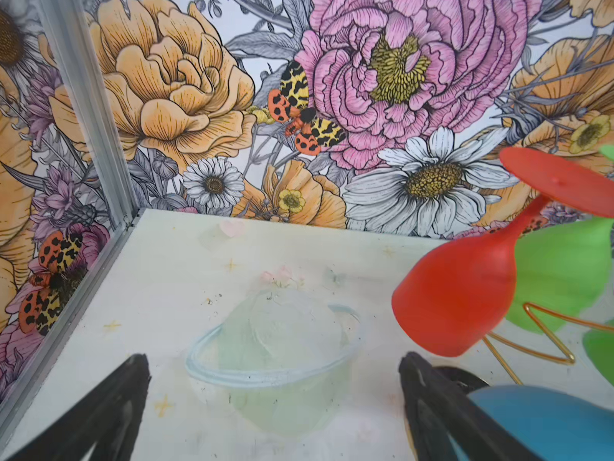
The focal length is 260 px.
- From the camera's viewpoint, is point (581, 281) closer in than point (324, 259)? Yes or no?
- yes
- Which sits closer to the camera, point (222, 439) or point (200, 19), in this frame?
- point (222, 439)
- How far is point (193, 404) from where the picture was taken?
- 12.2in
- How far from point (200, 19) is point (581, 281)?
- 20.8in
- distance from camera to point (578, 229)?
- 11.0in
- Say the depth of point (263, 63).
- 15.5in
